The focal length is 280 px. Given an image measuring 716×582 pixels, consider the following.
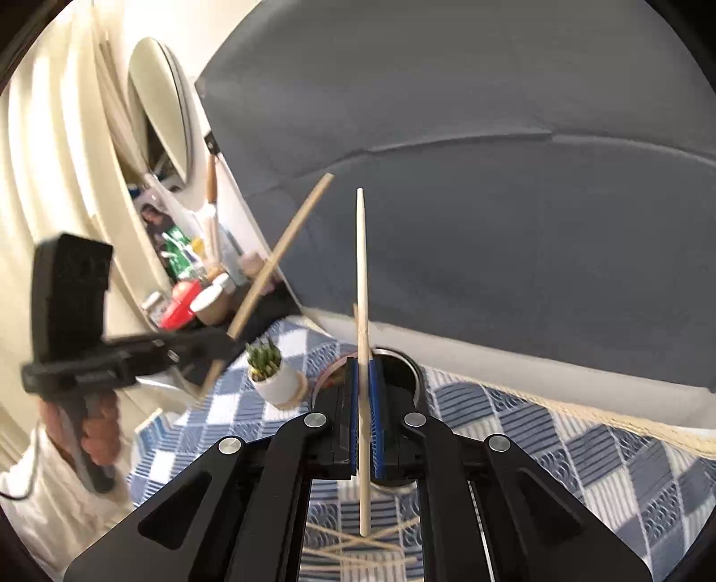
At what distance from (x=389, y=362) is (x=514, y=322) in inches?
7.83

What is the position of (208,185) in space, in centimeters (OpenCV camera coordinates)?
(-33.4, -25.2, 51.8)

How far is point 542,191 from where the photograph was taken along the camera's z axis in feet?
0.685

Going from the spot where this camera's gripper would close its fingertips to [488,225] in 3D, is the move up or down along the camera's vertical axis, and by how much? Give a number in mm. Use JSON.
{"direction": "up", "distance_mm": 117}

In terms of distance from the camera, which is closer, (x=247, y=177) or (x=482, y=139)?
(x=482, y=139)

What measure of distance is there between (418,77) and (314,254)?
1.232ft

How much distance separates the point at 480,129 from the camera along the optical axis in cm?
20.8

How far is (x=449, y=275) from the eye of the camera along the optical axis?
1.162 ft

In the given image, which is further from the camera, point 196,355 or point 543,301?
point 543,301

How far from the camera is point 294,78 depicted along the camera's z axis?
0.906 feet

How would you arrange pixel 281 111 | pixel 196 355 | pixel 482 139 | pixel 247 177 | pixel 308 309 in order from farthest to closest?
pixel 308 309 → pixel 247 177 → pixel 281 111 → pixel 482 139 → pixel 196 355

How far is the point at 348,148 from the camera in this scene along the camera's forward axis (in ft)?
1.034

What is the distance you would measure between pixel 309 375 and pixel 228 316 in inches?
11.76

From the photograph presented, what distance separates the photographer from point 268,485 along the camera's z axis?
5.3 centimetres

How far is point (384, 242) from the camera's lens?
39.0cm

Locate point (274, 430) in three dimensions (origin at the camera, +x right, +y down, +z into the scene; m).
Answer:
(-0.138, 0.222, 0.409)

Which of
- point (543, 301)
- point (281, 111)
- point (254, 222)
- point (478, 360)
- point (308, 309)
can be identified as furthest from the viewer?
point (308, 309)

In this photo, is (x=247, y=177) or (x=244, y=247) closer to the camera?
(x=247, y=177)

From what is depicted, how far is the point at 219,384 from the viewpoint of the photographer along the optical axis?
0.548 meters

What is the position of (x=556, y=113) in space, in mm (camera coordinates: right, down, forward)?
(172, -160, 150)

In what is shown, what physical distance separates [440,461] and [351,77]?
0.348 metres

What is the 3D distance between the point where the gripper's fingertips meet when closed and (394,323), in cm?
38.6

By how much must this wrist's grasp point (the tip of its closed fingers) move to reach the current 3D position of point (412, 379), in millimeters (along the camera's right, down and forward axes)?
(48, 37, 106)

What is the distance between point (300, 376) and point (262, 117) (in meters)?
0.448

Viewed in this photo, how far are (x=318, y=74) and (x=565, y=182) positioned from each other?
305mm

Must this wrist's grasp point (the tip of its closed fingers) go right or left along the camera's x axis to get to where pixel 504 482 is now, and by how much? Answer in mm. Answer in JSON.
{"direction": "right", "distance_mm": 36}

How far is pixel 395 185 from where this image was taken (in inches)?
12.34
